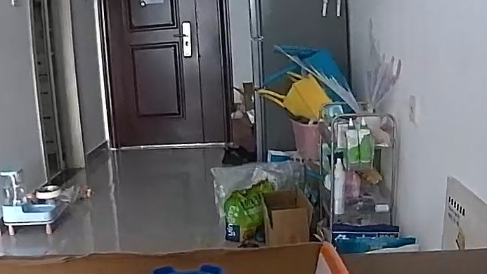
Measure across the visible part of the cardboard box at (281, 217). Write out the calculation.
Physical span ≈ 19.8 cm
Edges: (265, 219), (311, 216)
Span in the image = √((311 − 265)² + (219 − 216)²) = 46 px
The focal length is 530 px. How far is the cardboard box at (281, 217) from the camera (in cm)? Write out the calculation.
Depth = focal length × physical span / span in the image = 530 × 19.8 / 46 = 228.1 cm
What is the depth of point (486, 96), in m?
1.083
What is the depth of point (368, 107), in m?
2.267
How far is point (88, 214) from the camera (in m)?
3.210
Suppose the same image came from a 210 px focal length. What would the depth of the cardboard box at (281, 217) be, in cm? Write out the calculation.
Depth = focal length × physical span / span in the image = 210 × 19.8 / 46 = 90.4 cm
